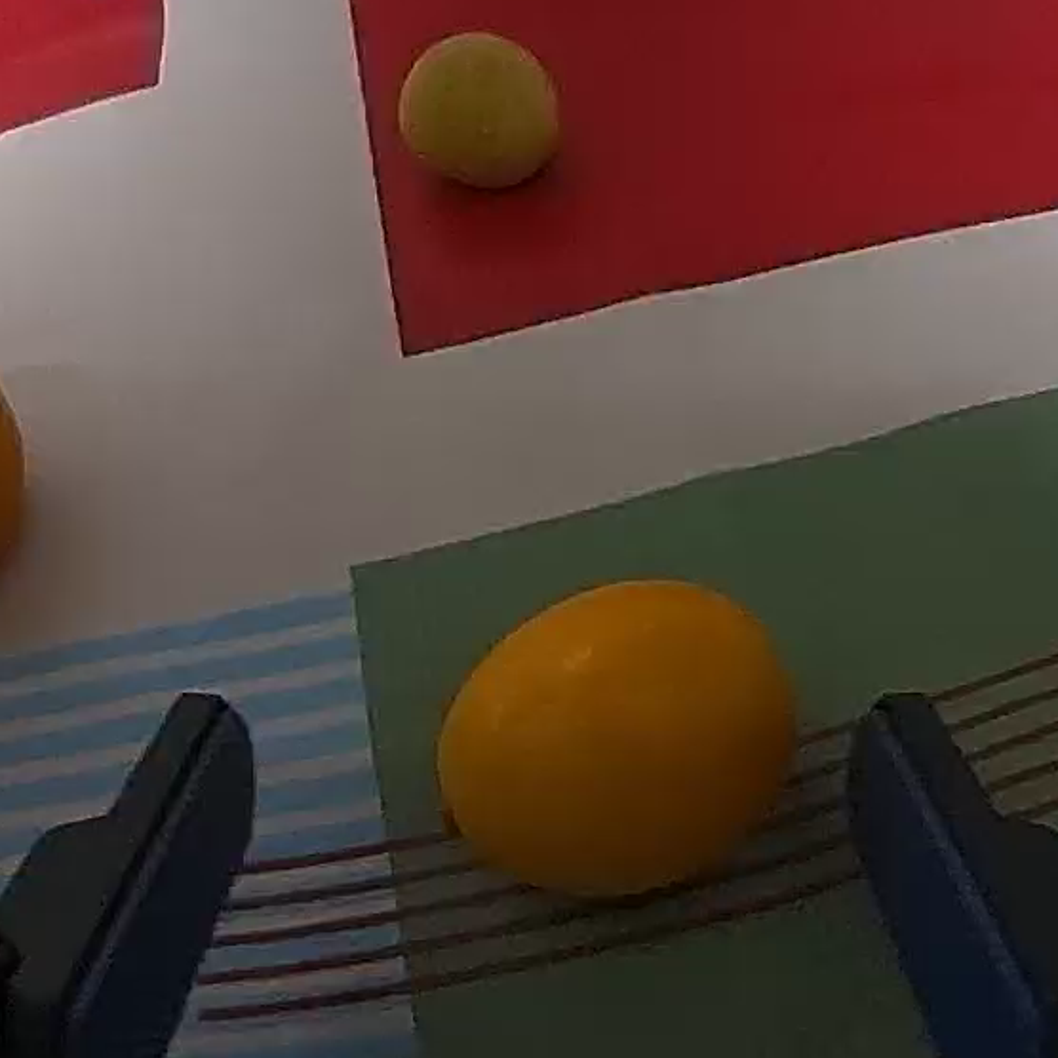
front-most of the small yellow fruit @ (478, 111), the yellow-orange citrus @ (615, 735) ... the yellow-orange citrus
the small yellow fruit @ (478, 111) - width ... 1 in
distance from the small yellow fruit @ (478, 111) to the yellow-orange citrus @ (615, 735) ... 5 in
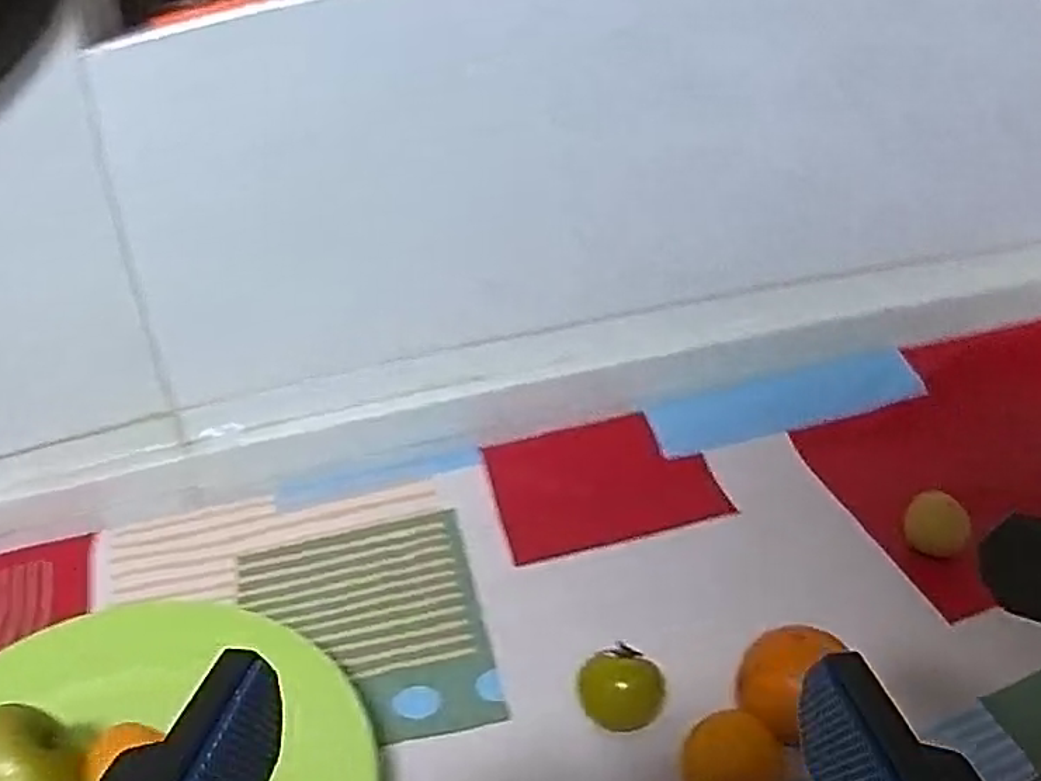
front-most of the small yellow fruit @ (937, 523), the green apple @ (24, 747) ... the green apple
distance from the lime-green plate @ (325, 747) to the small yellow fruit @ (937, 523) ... 10 in
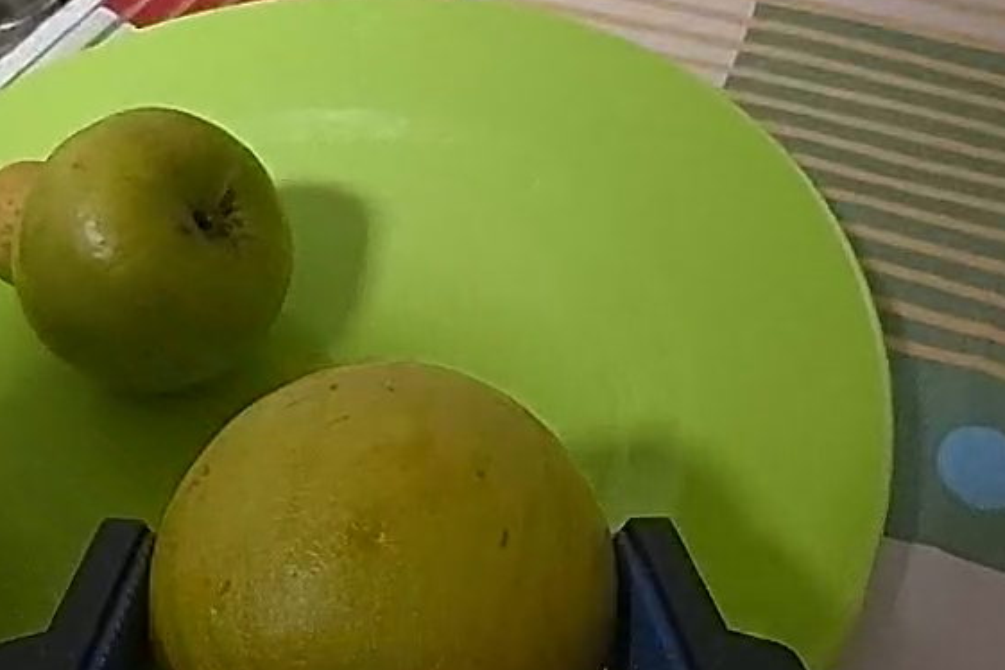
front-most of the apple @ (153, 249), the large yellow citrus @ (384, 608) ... the large yellow citrus
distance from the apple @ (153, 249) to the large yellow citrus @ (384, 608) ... 4 in
